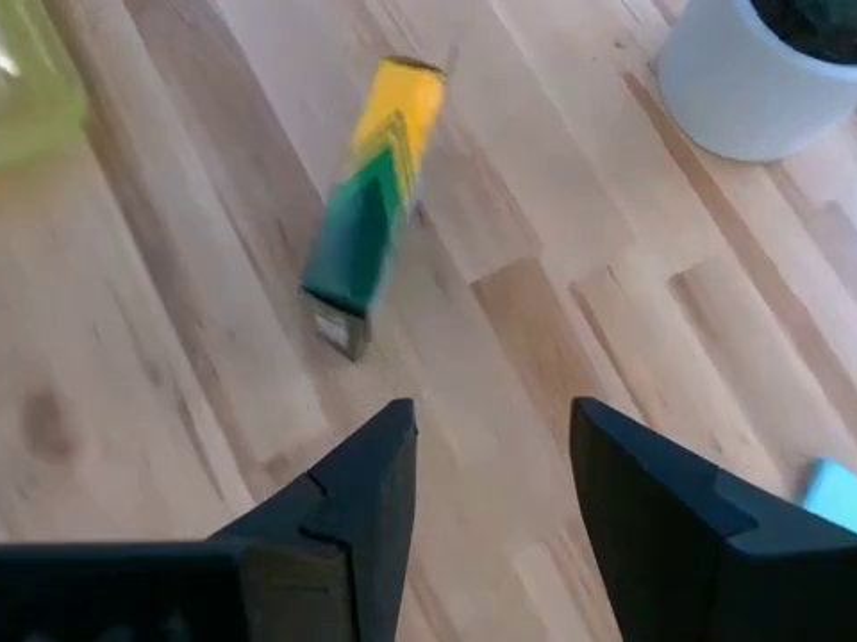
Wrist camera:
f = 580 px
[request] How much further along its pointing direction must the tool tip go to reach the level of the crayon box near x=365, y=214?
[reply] Roughly 0.110 meters ahead of the tips.
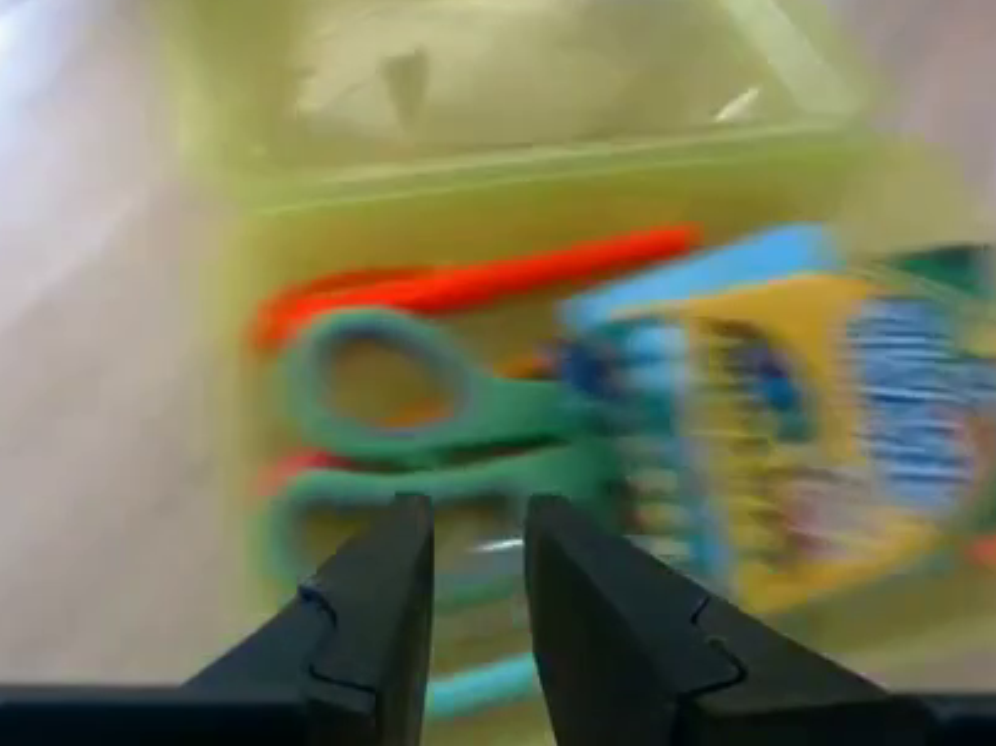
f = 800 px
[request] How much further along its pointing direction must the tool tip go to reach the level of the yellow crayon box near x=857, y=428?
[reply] Roughly 0.088 meters ahead of the tips.
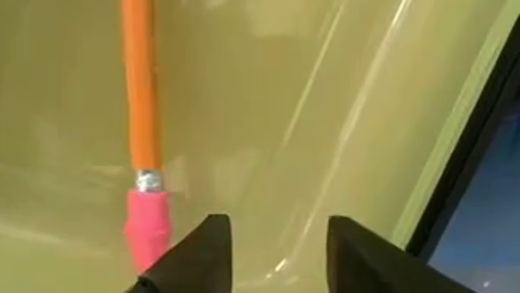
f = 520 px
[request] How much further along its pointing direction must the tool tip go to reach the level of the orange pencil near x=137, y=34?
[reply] Roughly 0.038 meters ahead of the tips.
